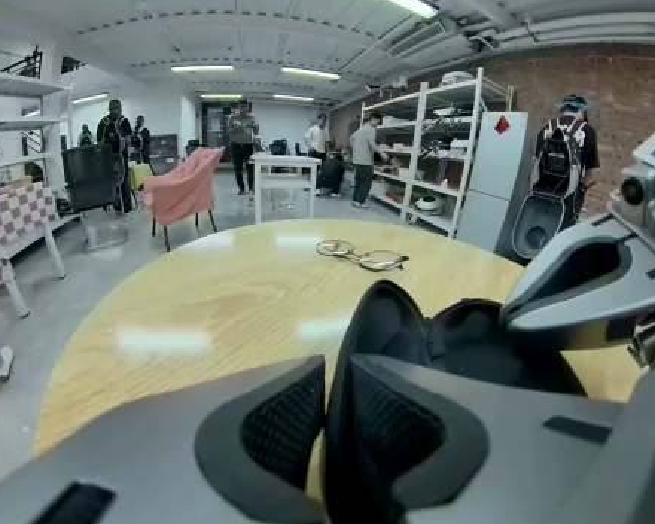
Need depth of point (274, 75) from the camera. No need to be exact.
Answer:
It's roughly 445 centimetres from the lens.
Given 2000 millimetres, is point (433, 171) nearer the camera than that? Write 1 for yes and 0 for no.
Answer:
0
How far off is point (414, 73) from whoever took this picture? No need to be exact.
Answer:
It's roughly 311 centimetres from the lens.
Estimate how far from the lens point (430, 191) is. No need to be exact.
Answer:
It's 300 centimetres away.
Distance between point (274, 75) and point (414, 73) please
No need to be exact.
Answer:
My estimate is 341 centimetres.
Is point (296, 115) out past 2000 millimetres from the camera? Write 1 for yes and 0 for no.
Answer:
1
